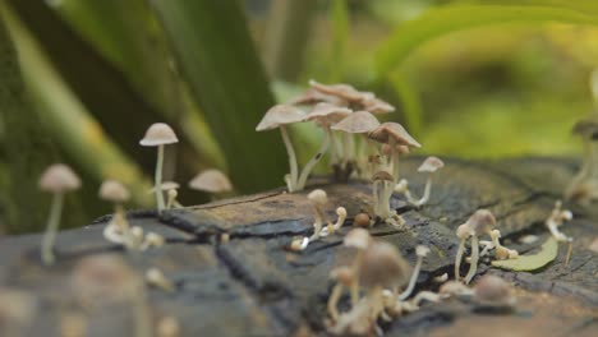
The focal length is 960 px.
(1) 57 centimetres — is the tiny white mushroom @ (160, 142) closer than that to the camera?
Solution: Yes
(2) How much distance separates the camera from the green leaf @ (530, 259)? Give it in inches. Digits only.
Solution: 11.5
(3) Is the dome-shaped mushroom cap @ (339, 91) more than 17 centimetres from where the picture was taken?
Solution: Yes
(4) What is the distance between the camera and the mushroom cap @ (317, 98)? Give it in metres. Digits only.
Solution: 0.321
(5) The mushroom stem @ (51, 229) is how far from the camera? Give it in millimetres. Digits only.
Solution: 234
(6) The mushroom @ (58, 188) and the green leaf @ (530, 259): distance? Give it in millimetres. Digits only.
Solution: 143
